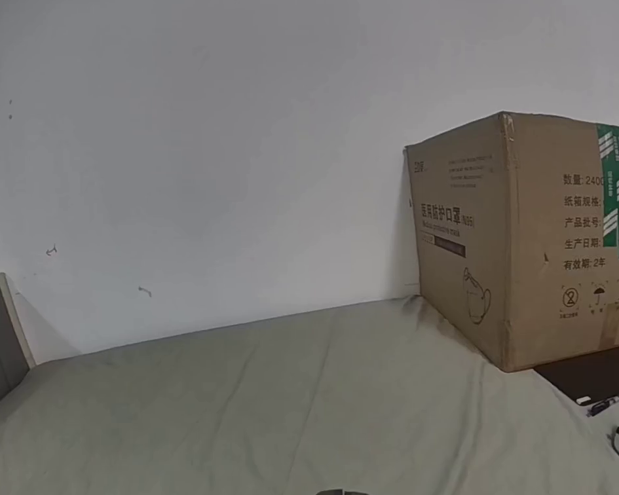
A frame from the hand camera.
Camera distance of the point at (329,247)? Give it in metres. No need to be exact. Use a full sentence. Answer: In camera coordinates, the point at (329,247) has a depth of 1.21 m.
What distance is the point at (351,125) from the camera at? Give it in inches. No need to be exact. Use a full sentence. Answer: The camera is separated from the point at (351,125) by 45 in.
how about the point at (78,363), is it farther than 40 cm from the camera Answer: yes
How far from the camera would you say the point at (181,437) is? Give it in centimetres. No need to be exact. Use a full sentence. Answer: Seen from the camera, the point at (181,437) lies at a depth of 58 cm.
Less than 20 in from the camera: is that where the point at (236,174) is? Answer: no
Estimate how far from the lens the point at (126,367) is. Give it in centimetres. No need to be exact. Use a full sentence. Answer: The estimated depth of the point at (126,367) from the camera is 97 cm.
